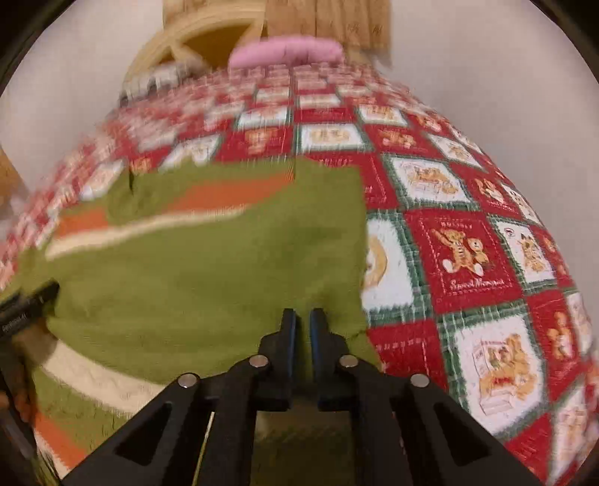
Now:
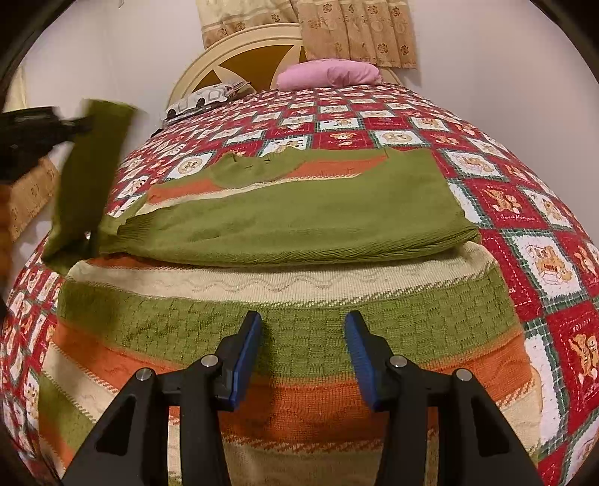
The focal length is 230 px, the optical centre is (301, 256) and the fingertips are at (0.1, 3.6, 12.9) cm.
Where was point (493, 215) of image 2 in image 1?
[437, 284]
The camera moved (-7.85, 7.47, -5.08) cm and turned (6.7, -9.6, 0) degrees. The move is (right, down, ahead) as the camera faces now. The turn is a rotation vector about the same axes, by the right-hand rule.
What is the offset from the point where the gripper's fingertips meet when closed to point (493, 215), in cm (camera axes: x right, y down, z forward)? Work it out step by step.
Match in image 1: (437, 284)
Lens distortion: too large to triangulate
Depth by eye: about 16.5 cm
Right of the camera: about 19.0 cm
Down from the camera: about -4.0 cm
From the fingertips = (right, down, depth) - fingertips = (19.0, -4.0, 16.5) - (0.1, 3.6, 12.9) = (18.9, -7.6, 3.6) cm
Between the fingers? no
